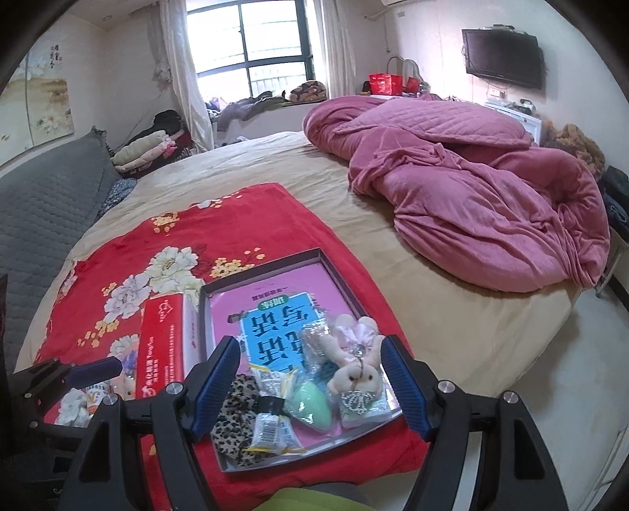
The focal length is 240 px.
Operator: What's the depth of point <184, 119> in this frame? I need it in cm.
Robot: Point <184, 119> has a depth from the camera of 190.1 centimeters.
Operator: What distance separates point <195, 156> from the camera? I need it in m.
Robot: Seen from the camera, point <195, 156> lies at a depth of 1.437 meters.
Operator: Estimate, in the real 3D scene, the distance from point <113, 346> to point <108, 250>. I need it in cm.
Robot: The distance separating point <113, 346> and point <108, 250> is roughly 43.2 centimeters.
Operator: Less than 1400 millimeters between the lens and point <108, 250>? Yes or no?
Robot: yes
